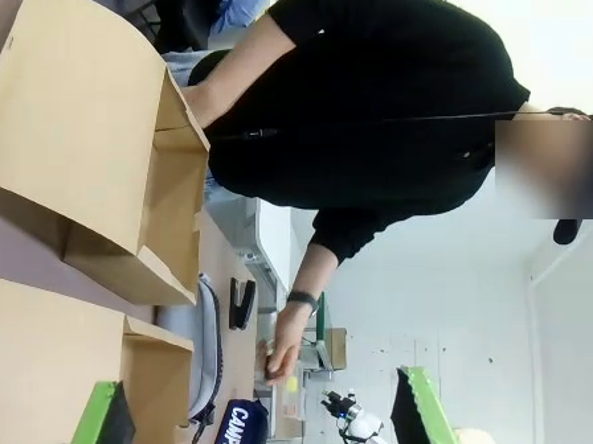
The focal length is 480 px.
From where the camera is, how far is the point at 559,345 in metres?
3.021

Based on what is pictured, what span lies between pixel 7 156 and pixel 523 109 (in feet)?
2.672

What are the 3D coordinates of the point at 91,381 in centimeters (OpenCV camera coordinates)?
(-16.6, 12.9, 35.2)

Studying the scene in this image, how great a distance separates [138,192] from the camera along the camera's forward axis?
451 millimetres

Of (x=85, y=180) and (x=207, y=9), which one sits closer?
(x=85, y=180)

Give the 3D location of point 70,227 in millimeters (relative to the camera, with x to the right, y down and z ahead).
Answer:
(-231, 4, 456)

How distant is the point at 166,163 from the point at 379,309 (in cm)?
318.3

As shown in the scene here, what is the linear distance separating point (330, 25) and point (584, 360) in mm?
2942

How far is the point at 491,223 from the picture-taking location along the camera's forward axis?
3.418m

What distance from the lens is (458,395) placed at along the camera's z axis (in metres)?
3.237

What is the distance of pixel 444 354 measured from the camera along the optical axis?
3408 mm

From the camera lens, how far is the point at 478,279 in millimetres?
3665

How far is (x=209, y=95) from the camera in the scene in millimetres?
760

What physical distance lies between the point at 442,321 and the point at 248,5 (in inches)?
103.31

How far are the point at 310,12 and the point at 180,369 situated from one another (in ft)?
1.833

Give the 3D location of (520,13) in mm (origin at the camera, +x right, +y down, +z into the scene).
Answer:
(1264, -1172, 2312)

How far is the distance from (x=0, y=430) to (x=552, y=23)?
2.919 m

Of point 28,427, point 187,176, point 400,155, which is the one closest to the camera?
point 28,427

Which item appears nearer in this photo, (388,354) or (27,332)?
(27,332)

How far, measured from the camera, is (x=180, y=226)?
631 mm

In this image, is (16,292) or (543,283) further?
(543,283)

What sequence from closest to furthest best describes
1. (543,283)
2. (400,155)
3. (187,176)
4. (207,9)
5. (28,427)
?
(28,427), (187,176), (400,155), (207,9), (543,283)

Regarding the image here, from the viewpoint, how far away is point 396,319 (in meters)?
3.593
